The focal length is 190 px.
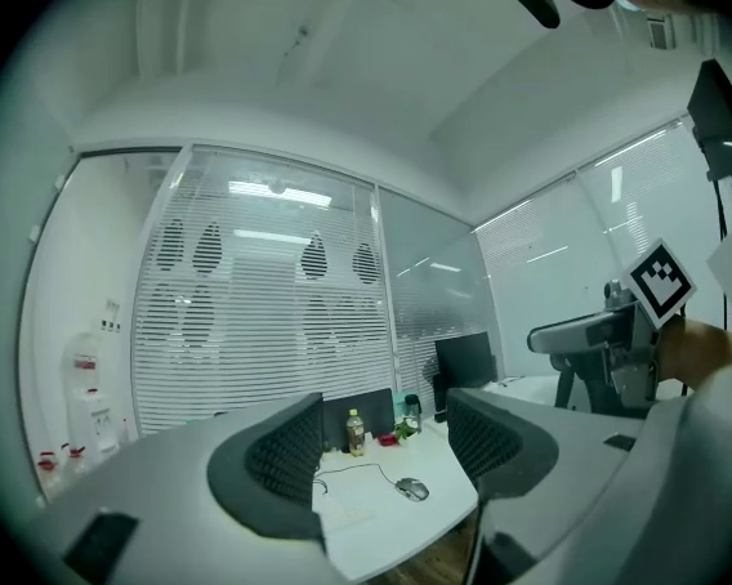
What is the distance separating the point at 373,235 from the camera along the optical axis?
4.037 ft

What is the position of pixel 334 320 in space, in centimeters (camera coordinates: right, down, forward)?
(-16.1, 14.0, 97.8)

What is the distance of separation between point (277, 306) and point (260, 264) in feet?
0.712

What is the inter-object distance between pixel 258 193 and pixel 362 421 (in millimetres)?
1283

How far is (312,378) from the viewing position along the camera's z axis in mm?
839

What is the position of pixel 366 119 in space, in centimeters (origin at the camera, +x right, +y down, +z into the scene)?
(-2.9, -168.6, 154.3)

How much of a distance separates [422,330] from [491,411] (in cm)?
118.6

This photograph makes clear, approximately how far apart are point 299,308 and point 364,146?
140.1 cm

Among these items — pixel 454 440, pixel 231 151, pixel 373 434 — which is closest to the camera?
pixel 454 440

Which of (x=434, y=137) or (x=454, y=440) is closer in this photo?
(x=454, y=440)

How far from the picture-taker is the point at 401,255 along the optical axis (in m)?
1.272

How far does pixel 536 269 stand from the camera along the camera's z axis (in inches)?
51.10

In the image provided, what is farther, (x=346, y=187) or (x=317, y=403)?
(x=346, y=187)

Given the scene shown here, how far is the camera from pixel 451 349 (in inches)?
40.43

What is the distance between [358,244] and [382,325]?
1.657 feet

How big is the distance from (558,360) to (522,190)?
1565mm

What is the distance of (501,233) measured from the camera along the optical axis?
5.225 ft

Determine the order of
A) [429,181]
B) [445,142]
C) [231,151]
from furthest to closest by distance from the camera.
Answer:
1. [445,142]
2. [429,181]
3. [231,151]

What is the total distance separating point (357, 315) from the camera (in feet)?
3.414

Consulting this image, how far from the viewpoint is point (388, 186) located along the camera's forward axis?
136.8cm

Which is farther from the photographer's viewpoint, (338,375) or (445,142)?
(445,142)

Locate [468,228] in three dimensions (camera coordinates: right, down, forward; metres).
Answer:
(1.056, -0.678, 1.816)

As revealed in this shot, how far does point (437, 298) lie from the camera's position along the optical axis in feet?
4.350
